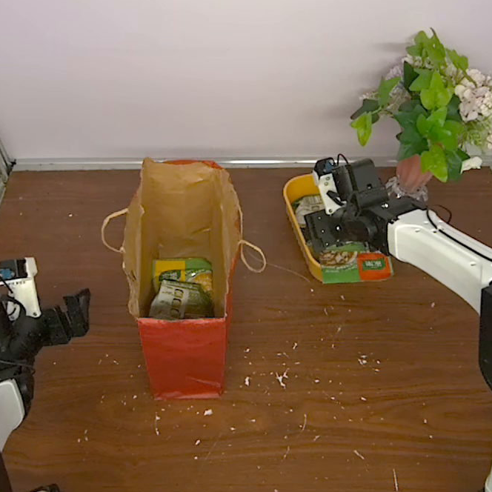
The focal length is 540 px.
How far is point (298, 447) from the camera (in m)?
0.846
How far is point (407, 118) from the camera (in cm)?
90.8
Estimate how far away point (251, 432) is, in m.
0.854
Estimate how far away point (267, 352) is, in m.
0.943
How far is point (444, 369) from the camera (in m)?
0.923
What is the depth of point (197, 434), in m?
0.855
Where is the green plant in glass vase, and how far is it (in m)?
(434, 98), 0.888 m
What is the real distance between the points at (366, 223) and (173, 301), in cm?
38.2
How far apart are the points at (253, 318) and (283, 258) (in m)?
0.145
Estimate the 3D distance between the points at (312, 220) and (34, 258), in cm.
45.0
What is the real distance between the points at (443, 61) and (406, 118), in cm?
12.5
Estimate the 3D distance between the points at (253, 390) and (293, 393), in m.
0.066
